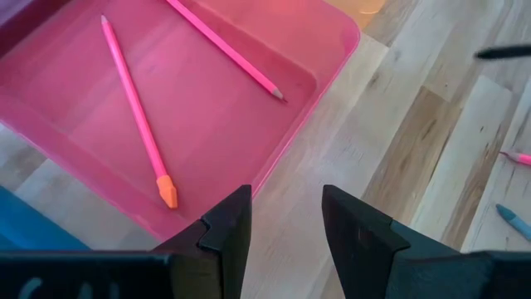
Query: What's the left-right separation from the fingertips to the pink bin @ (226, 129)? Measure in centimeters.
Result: Left by 4.5 cm.
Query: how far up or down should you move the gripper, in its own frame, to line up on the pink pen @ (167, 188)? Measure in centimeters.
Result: Down by 3.8 cm.
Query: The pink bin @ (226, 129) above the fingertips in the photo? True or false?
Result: True.
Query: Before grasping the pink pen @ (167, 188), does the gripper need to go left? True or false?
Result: True.
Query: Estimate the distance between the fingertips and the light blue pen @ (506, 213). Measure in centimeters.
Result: Approx. 22.2 cm.
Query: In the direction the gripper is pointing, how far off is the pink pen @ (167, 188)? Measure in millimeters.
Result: Approx. 82 mm.
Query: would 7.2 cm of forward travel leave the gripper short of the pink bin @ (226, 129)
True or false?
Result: True.
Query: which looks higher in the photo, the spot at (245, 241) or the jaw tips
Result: The jaw tips.
